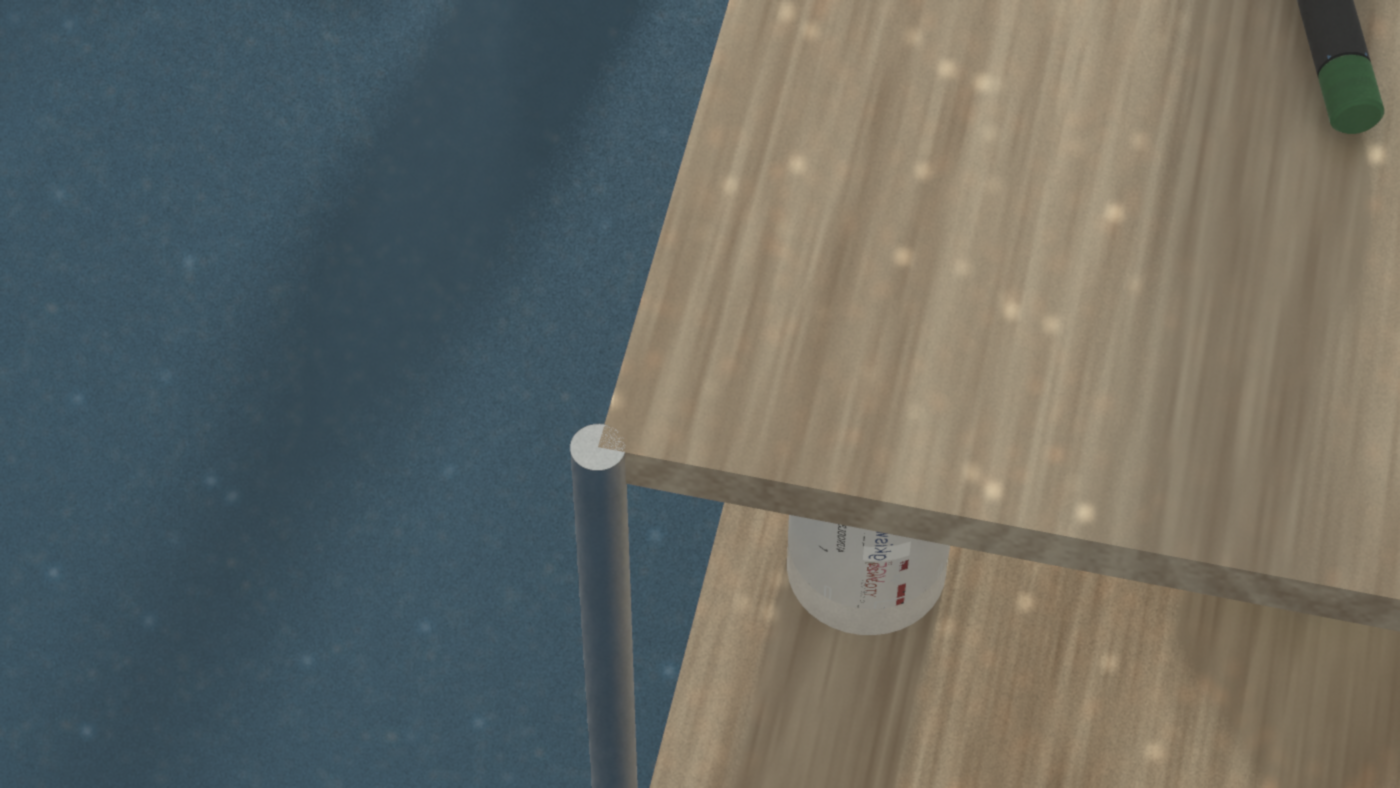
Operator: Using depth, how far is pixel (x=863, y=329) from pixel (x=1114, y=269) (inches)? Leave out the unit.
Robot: 2.3
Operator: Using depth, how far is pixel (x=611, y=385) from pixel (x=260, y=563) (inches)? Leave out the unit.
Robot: 6.2
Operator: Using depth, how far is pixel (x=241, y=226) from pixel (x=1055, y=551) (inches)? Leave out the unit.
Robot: 26.9
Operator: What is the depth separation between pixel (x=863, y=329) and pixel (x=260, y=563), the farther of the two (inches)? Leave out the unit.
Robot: 19.8
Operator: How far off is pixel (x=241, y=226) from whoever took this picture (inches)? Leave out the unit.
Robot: 48.7
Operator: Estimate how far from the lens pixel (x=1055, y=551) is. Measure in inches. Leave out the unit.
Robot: 24.3
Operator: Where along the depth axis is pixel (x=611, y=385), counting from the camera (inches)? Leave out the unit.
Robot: 46.9
